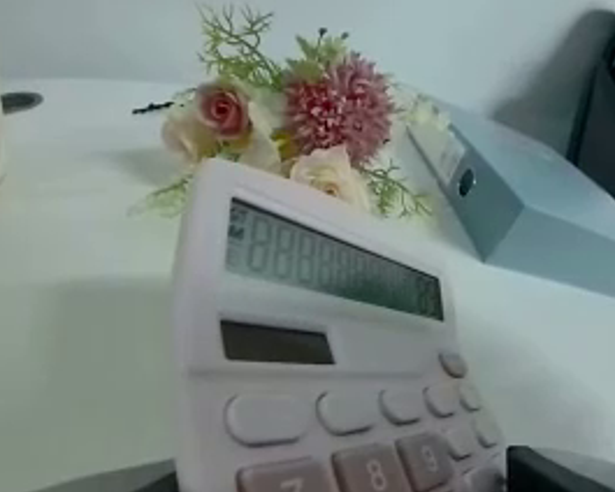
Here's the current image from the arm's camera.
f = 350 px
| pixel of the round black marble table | Not found |
